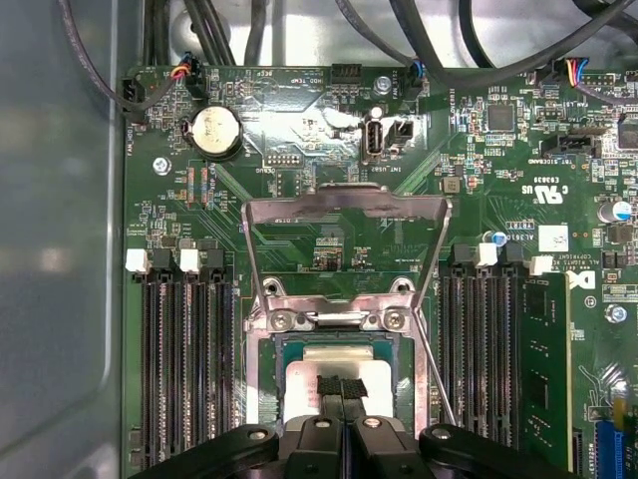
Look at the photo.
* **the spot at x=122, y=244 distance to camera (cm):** 16.9
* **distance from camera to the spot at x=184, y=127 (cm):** 16.4
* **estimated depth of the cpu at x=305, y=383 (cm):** 16.0
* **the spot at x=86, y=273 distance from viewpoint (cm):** 14.7
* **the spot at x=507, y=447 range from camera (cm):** 9.9
